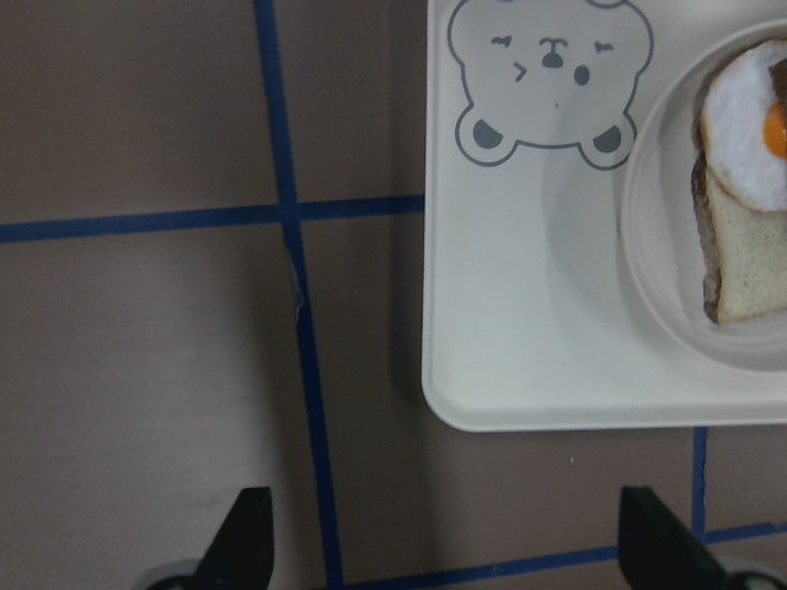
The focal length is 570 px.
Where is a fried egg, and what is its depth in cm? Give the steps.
Position in the image: (744, 135)
Endpoints: (743, 53), (743, 204)
Size in the image = 204 - 53 = 151 px
True size ~ 8.0 cm
Depth = focal length * true size / size in the image = 570 * 8.0 / 151 = 30.2 cm
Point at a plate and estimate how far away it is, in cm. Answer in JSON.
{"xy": [659, 236], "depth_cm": 33.9}
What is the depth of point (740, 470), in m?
0.375
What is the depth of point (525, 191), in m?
0.323
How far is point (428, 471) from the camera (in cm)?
34.7
